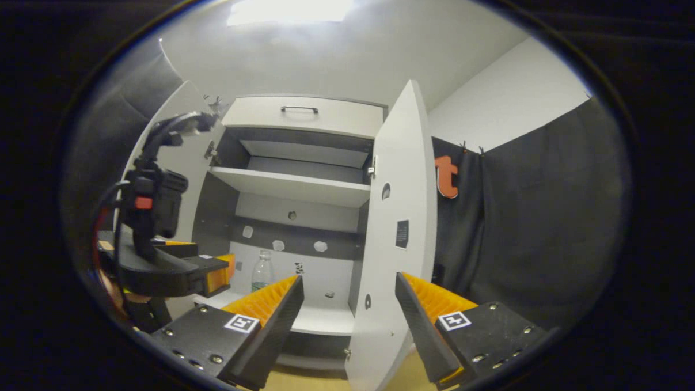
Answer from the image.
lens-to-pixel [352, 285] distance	0.609 m.
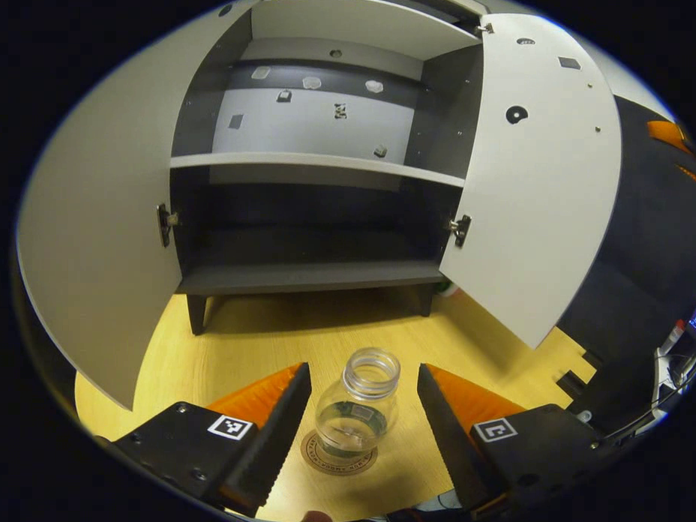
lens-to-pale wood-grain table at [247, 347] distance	0.339 m.
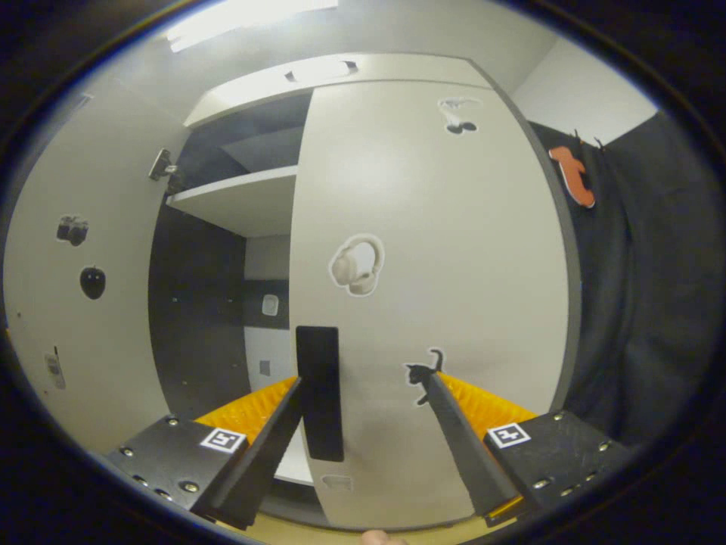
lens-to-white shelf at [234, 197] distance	0.292 m.
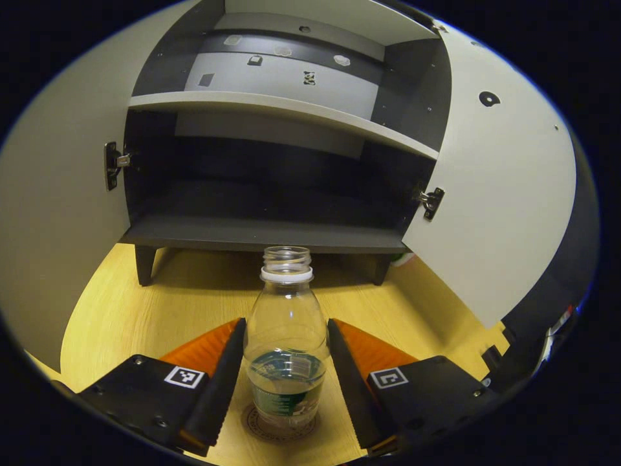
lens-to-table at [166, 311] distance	0.227 m.
